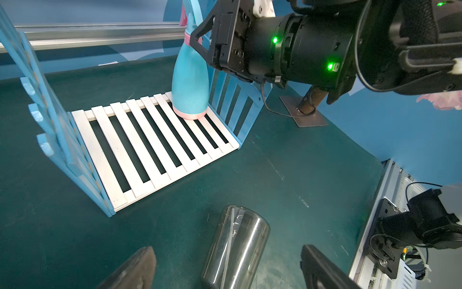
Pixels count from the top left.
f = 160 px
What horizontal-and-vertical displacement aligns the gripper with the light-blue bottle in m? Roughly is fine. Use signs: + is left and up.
(0.07, 0.07)
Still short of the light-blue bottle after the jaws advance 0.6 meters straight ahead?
no
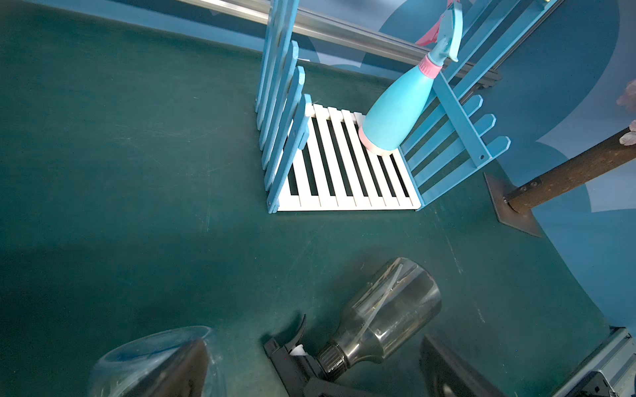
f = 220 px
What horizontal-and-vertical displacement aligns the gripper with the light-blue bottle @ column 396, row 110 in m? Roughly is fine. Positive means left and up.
(-0.13, 0.06)
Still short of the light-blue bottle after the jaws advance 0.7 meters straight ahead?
no
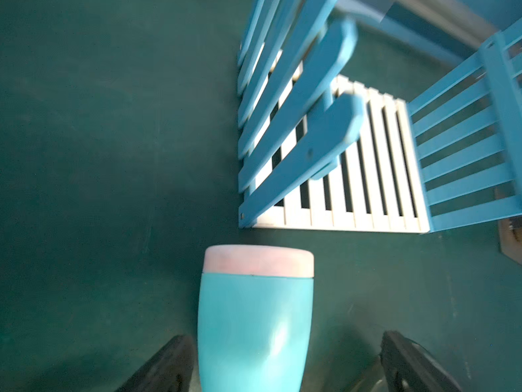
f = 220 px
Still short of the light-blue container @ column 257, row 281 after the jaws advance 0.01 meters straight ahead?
yes
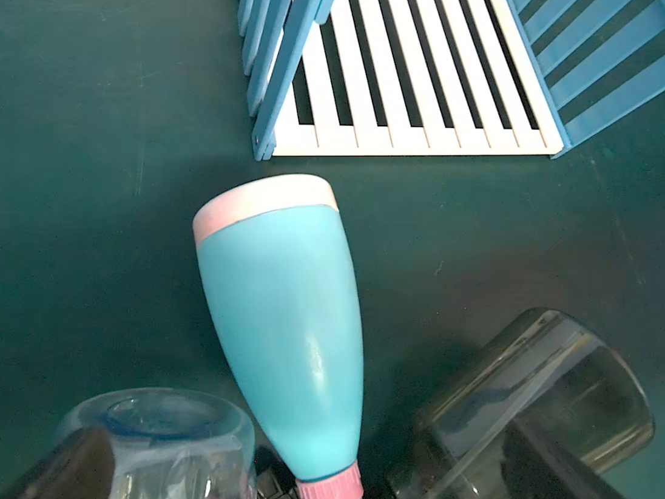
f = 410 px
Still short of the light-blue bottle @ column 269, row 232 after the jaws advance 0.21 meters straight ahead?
no
